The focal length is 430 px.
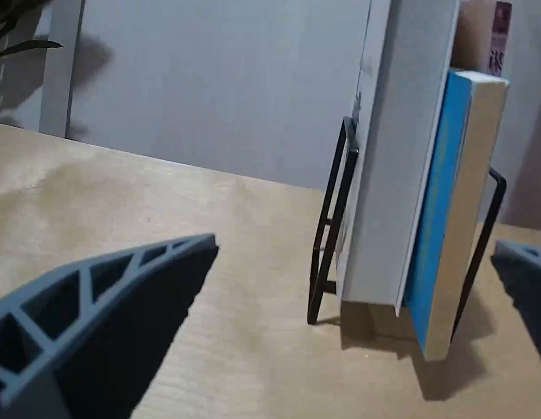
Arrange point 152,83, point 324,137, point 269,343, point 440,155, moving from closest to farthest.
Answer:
point 440,155, point 269,343, point 324,137, point 152,83

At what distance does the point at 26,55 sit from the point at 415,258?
4.892 feet

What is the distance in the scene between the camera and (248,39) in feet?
4.765

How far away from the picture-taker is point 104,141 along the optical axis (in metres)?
1.640

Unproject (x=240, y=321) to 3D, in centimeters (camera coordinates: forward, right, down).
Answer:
(32.6, -2.2, 8.2)

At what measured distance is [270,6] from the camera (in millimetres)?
1401

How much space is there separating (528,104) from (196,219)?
59.99 inches

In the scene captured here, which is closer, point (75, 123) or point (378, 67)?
point (378, 67)

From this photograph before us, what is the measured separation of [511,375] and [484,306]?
0.091 m

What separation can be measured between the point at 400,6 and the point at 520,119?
1.577 m

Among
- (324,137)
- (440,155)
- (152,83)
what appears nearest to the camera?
(440,155)

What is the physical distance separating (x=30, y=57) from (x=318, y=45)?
92.5 cm

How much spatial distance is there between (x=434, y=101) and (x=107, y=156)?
0.452m

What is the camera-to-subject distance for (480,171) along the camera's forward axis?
0.204 m

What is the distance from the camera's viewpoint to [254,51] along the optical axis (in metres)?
1.468

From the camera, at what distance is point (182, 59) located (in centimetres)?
150.1

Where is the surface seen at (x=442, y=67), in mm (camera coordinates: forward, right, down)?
(220, 95, -77)

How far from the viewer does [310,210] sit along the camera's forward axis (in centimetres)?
52.3

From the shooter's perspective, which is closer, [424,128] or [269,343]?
[424,128]

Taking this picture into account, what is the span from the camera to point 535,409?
0.890ft

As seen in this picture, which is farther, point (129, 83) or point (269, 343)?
point (129, 83)

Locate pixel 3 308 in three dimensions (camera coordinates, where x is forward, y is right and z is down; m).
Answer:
(0.081, -0.048, 0.019)

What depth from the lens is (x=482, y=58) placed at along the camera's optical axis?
0.766 feet
